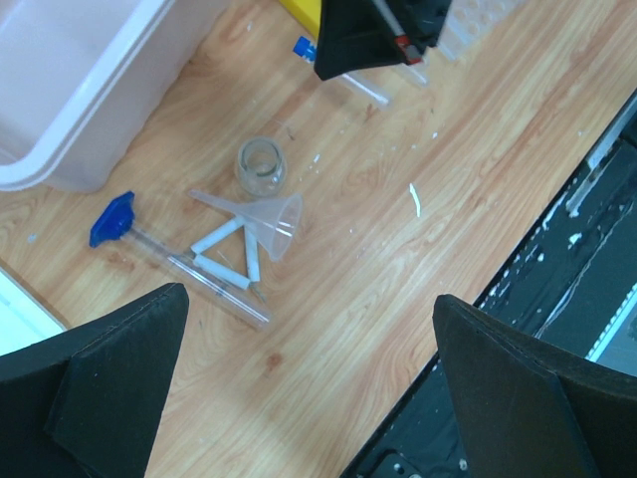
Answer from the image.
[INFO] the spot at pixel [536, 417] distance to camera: 8.0cm
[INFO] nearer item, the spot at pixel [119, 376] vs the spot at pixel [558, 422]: the spot at pixel [558, 422]
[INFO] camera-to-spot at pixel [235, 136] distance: 41.6cm
